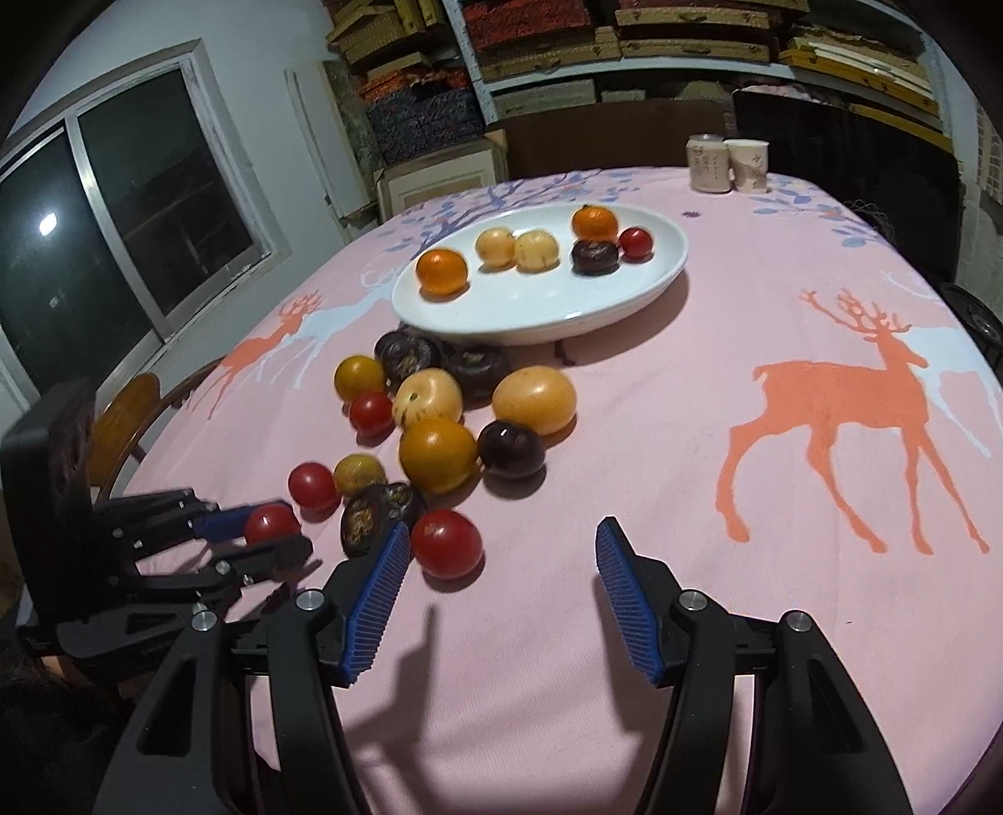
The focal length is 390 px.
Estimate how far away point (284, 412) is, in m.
0.291
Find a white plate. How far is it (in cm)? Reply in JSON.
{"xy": [509, 306], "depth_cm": 29.8}
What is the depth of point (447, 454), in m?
0.175
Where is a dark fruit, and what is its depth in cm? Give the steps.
Location: (509, 451)
Opposite edges: (477, 449), (545, 449)
Apparent size = 545 - 477 = 68 px
Physical size ≈ 3.1 cm
Depth = focal length × physical size / apparent size = 390 × 3.1 / 68 = 17.8 cm
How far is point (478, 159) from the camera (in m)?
1.240
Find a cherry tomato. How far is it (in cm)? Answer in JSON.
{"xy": [269, 521], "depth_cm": 16.6}
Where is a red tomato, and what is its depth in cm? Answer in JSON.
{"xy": [447, 547], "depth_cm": 14.5}
